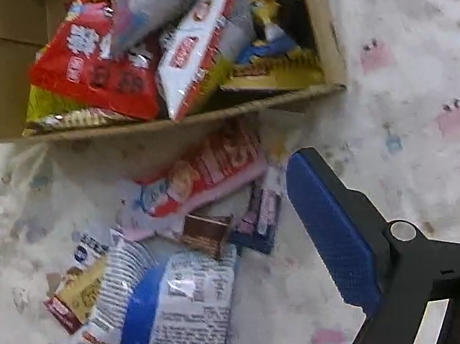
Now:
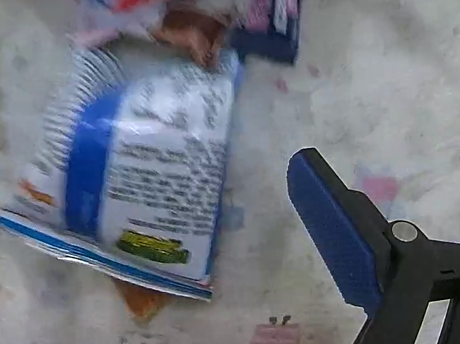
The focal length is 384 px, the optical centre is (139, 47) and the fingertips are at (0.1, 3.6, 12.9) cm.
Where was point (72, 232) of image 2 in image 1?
out of view
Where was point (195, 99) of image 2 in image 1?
[209, 282]
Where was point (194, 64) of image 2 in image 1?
[207, 257]
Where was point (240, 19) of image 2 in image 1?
[235, 225]
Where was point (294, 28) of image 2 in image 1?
[272, 231]
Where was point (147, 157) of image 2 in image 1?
[179, 320]
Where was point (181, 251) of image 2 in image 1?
out of view
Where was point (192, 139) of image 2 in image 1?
[207, 307]
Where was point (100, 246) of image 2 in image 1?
out of view
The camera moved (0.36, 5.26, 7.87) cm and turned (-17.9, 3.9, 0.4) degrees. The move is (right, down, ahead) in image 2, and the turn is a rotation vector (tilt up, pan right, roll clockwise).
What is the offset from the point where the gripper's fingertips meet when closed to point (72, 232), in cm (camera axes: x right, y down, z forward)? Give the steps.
Match in image 1: out of view, so can't triangulate
Depth by eye ≈ 14.7 cm
Right of the camera ≈ -2.8 cm
Down from the camera ≈ 7.8 cm
From the fingertips = (right, down, depth) - fingertips = (-2.8, 7.8, 14.7) - (0.1, 3.6, 12.9) = (-2.9, 4.2, 1.8) cm
If I closed now, would that point be between the fingertips? no
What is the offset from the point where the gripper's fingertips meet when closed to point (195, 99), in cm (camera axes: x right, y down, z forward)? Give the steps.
Match in image 1: (209, 282)
Lens distortion: too large to triangulate
Depth by eye ≈ 15.1 cm
Right of the camera = (x - centre x) · depth / focal length = (195 - 139) · 15.1 / 384 = 2.2 cm
Down from the camera = (y - centre y) · depth / focal length = (99 - 47) · 15.1 / 384 = 2.0 cm
From the fingertips = (right, down, depth) - fingertips = (2.2, 2.0, 15.1) - (0.1, 3.6, 12.9) = (2.1, -1.6, 2.2) cm
If I closed now, would that point be between the fingertips? no
